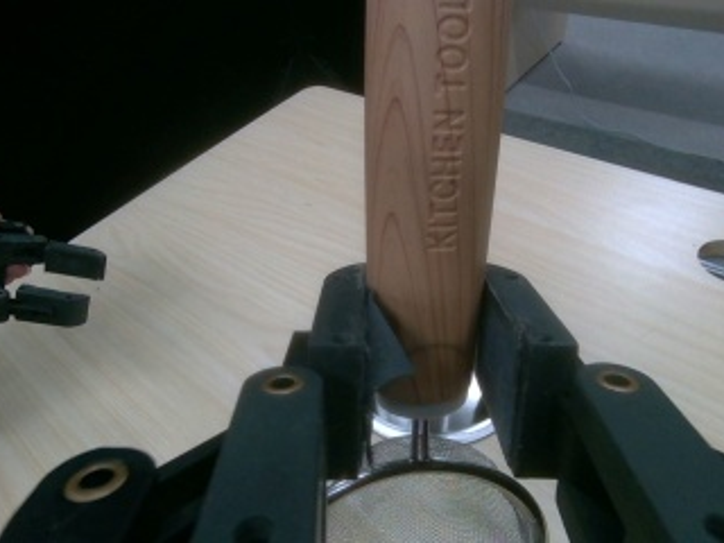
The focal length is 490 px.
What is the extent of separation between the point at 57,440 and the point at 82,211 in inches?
37.35

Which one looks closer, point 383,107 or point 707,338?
point 383,107

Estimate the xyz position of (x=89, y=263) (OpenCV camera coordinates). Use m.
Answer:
(-0.205, -0.006, 0.374)

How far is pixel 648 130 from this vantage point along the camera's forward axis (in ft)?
5.69

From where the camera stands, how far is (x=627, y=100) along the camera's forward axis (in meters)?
1.87

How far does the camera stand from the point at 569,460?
2.82 inches

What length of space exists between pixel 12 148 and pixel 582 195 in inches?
42.07

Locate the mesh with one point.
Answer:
[428, 510]

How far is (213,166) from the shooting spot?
1.912 ft

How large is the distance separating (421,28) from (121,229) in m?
0.52

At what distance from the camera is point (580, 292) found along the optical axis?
1.259ft

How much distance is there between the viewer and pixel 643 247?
15.94 inches

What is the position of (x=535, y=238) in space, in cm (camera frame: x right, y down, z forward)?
(15.3, -2.9, 43.0)

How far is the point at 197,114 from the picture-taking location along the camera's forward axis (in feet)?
4.29

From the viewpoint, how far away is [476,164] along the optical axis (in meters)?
0.08

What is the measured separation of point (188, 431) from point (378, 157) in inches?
12.86

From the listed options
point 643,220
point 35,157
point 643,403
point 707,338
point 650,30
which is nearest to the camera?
point 643,403

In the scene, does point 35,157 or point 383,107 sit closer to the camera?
point 383,107

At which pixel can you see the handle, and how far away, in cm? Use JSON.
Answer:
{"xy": [435, 170], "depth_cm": 8.1}
